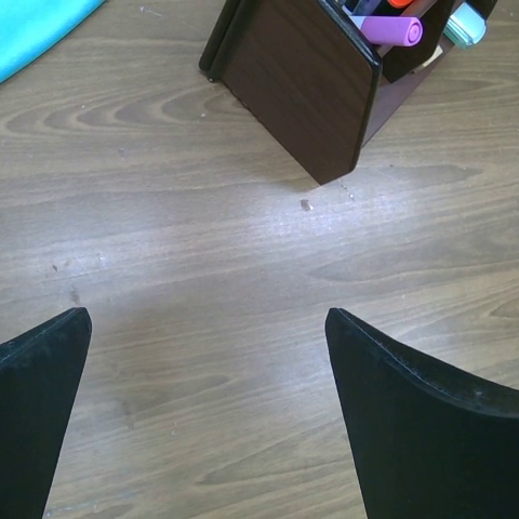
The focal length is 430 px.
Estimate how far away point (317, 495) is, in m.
0.336
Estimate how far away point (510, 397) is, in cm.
7.3
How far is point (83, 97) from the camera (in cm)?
31.5
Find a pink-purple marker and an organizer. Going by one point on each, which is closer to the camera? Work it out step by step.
Pink-purple marker: at (402, 31), depth ≈ 19.9 cm
Organizer: at (321, 87), depth ≈ 25.3 cm
Comparison: 19.9 < 25.3
Closer: pink-purple marker
